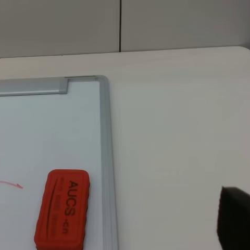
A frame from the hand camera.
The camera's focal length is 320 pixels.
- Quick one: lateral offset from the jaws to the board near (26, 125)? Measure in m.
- About 0.094 m to the left.
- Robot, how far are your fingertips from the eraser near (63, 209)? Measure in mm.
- Looks like 277 mm.
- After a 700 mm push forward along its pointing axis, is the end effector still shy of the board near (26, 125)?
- no
